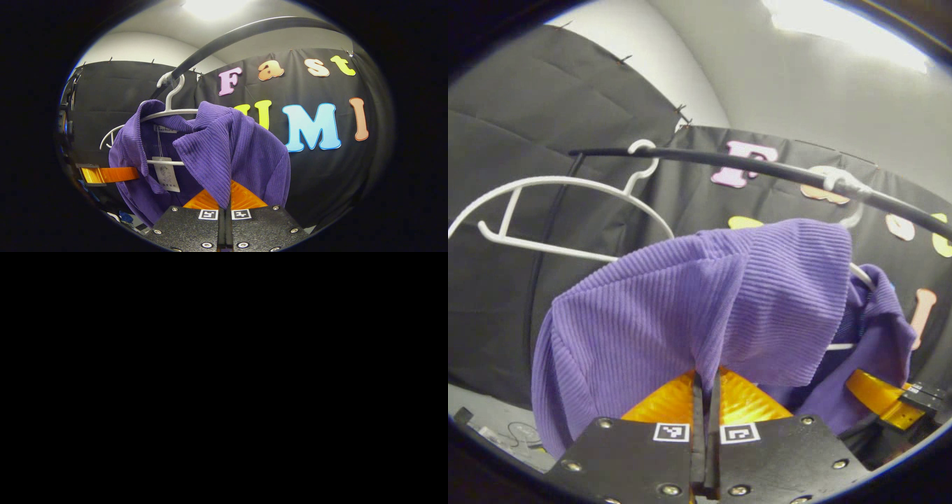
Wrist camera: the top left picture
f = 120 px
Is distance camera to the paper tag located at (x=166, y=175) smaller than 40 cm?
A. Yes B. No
A
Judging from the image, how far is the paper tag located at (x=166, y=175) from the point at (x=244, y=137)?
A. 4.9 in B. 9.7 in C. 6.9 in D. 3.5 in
C
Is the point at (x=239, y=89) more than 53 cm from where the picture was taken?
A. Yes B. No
A
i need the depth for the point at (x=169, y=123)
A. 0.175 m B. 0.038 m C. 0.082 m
A
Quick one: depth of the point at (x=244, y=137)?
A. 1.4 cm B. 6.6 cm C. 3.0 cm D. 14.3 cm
D
